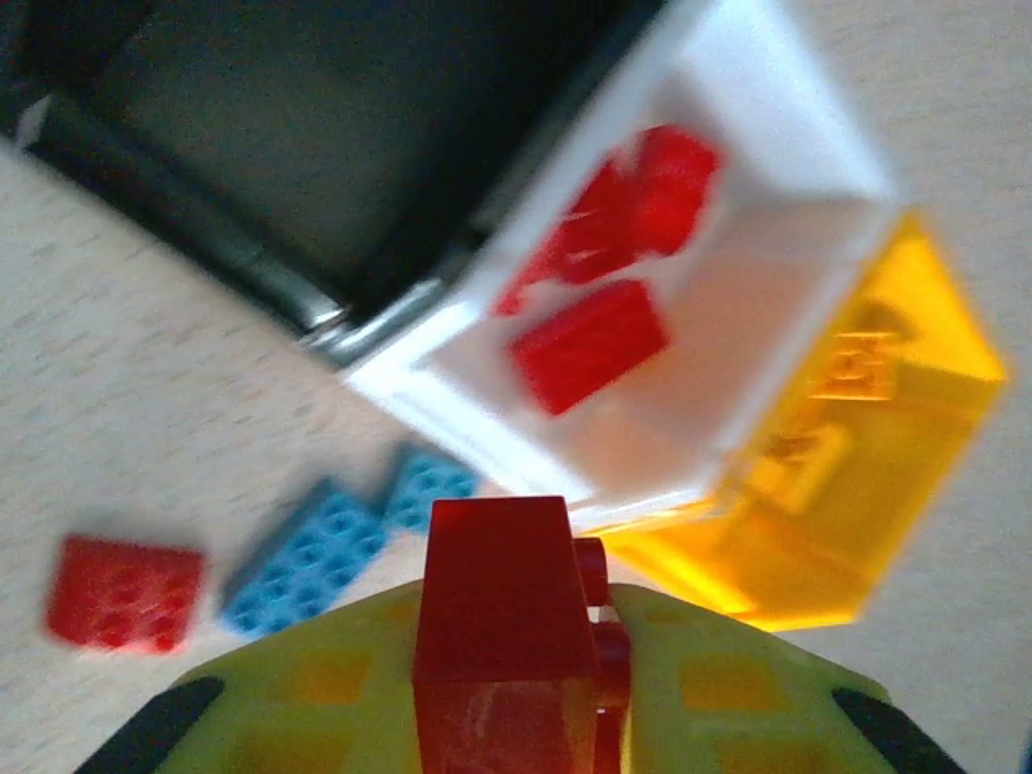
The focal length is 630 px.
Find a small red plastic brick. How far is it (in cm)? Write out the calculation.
Position in the image: (123, 595)
Endpoints: (118, 649), (131, 544)
Apparent size = √((131 - 118)² + (649 - 544)²) = 106 px
Actual size ≈ 3.6 cm
Distance from the camera = focal length · actual size / apparent size = 630 · 3.6 / 106 = 21.4 cm
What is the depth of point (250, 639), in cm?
23.3
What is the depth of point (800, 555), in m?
0.31
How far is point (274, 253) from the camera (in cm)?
19.2
